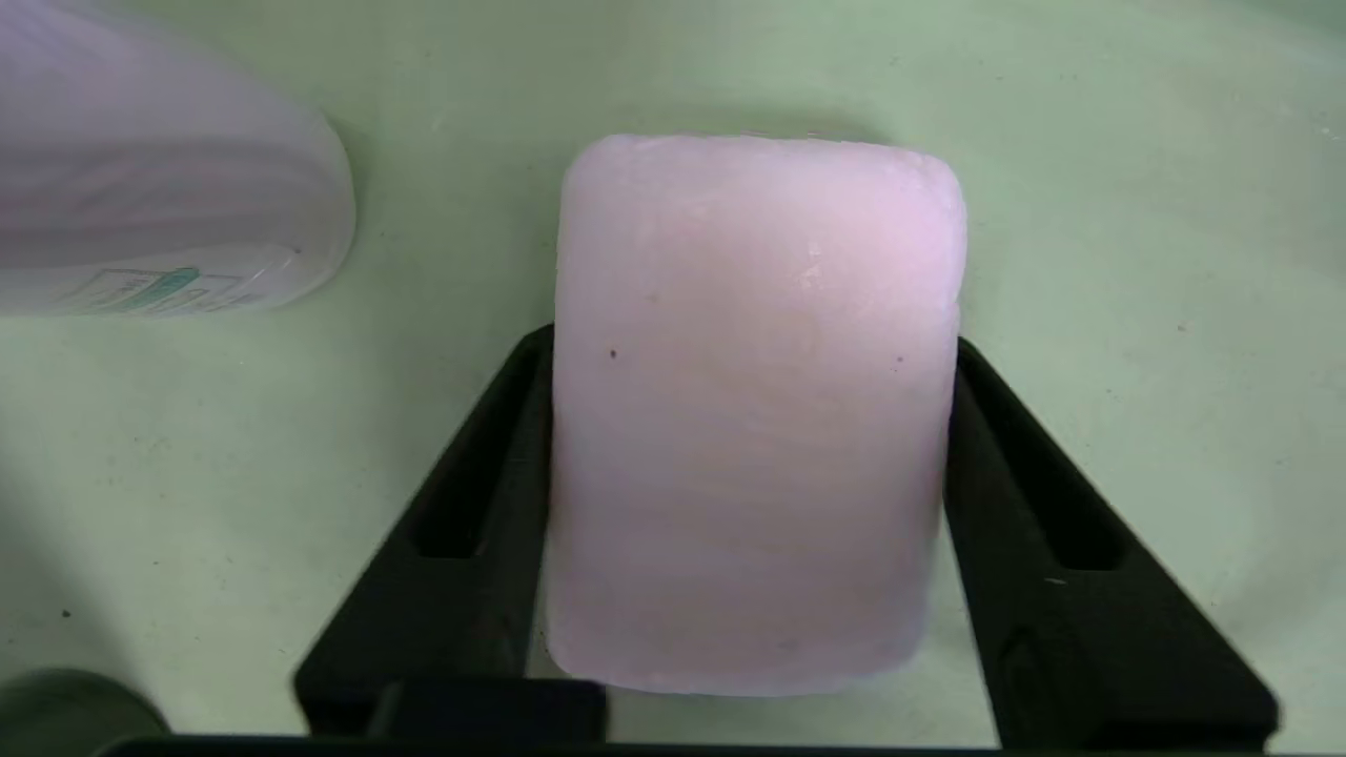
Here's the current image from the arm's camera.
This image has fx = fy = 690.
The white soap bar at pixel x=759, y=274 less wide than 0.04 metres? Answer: nope
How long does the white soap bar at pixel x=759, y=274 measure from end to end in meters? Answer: Roughly 0.086 metres.
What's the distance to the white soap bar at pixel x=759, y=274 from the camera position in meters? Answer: 0.101 metres, roughly.
